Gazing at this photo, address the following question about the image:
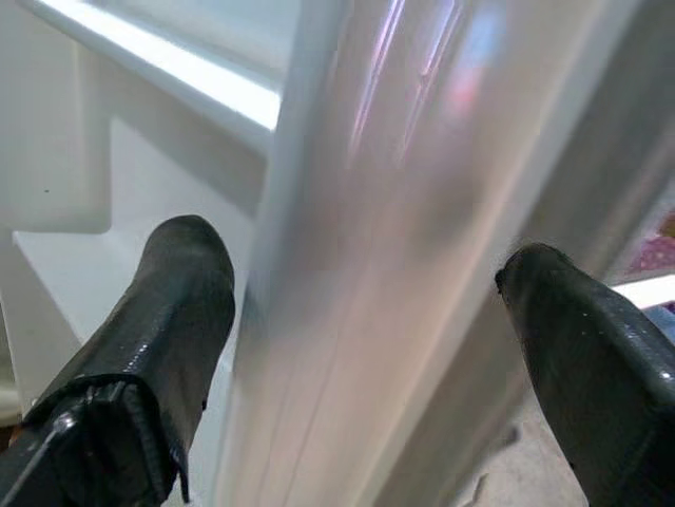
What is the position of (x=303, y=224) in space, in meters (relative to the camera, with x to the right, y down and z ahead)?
(-0.008, -0.006, 0.105)

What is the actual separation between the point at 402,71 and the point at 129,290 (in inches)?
2.92

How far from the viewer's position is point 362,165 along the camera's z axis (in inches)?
4.15

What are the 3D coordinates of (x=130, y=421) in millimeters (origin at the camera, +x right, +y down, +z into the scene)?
(-28, 23, 57)

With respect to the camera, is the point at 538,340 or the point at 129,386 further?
the point at 538,340

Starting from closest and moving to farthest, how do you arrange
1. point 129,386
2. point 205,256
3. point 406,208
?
1. point 129,386
2. point 205,256
3. point 406,208

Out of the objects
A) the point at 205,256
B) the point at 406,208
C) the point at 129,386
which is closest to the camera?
the point at 129,386

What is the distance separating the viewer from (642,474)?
0.062 metres

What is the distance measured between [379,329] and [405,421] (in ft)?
0.201

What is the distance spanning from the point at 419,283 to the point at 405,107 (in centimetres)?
5.7

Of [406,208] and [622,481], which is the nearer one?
[622,481]

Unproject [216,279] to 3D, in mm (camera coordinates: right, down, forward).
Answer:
(-23, 6, 83)

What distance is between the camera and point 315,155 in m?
0.099

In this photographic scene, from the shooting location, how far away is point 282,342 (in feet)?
0.400

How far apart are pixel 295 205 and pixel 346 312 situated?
41 mm

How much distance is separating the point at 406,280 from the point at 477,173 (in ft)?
0.125

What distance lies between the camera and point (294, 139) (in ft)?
0.324

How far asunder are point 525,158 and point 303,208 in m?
0.066

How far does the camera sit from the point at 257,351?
0.123 meters

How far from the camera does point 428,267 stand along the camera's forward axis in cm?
13.4

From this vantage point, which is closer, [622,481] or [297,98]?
[622,481]

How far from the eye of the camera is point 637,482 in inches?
2.55

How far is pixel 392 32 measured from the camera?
0.093 meters
